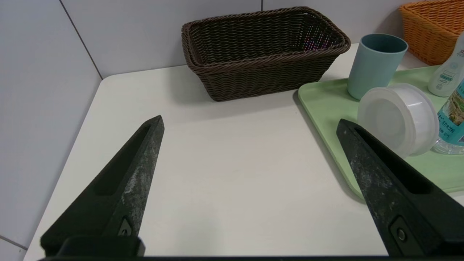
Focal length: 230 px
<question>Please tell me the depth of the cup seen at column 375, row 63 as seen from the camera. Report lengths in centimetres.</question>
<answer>38.1 centimetres</answer>
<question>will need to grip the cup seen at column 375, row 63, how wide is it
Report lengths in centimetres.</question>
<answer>7.0 centimetres</answer>
